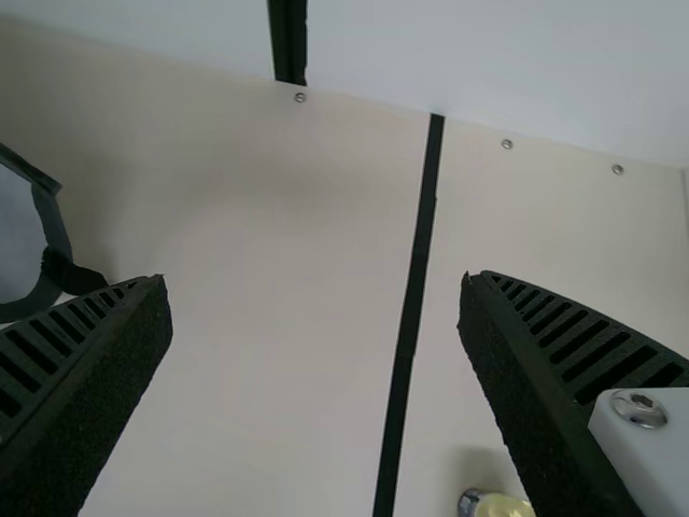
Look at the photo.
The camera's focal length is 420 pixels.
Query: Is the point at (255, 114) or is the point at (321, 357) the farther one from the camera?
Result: point at (255, 114)
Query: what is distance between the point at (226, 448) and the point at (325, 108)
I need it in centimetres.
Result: 38.1
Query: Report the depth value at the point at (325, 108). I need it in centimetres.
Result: 50.6
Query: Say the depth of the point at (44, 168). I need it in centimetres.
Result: 44.6
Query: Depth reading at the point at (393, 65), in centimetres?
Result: 46.1
